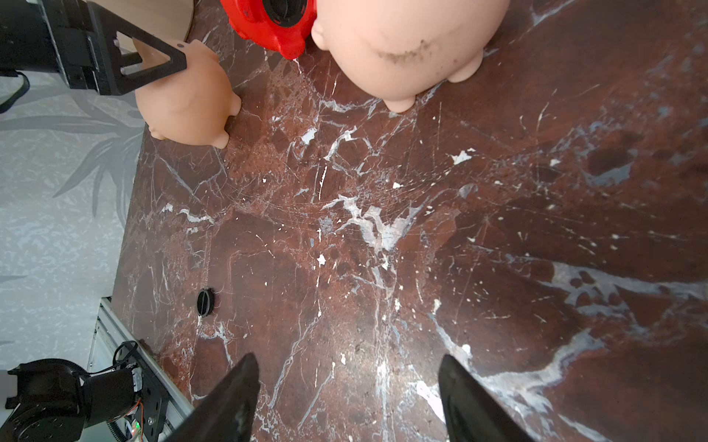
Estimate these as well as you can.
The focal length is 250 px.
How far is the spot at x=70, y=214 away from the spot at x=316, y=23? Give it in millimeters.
Around 719 mm.
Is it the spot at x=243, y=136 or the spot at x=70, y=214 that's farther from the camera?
The spot at x=70, y=214 is more distant.
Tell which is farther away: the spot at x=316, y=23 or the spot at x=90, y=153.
It's the spot at x=90, y=153.
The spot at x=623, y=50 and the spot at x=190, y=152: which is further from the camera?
The spot at x=190, y=152 is more distant.
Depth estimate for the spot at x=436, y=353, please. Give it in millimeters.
About 171 mm.
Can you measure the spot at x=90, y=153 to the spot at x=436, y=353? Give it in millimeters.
About 788 mm apart.
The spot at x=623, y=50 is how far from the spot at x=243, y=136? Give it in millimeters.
Roughly 355 mm.
